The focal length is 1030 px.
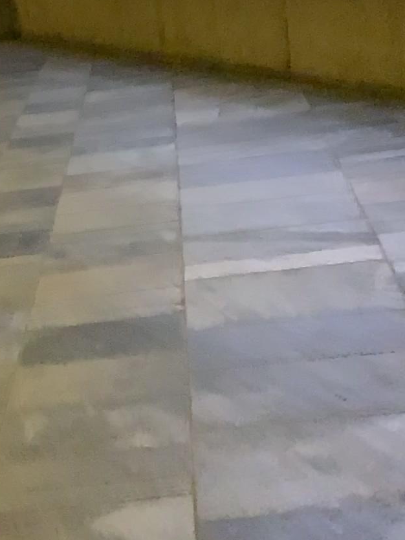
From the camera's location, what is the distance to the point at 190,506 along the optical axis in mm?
2170

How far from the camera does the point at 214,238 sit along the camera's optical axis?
3309 millimetres

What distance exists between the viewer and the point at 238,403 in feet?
8.13

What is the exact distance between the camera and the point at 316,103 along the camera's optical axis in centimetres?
460

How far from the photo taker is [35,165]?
163 inches

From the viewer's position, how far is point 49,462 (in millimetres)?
2351

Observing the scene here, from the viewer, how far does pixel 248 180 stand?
3.74m

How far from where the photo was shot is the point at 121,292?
3.05 metres

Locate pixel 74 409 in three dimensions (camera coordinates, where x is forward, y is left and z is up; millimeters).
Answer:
(2534, 312, -333)

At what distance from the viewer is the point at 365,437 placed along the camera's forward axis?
231 centimetres
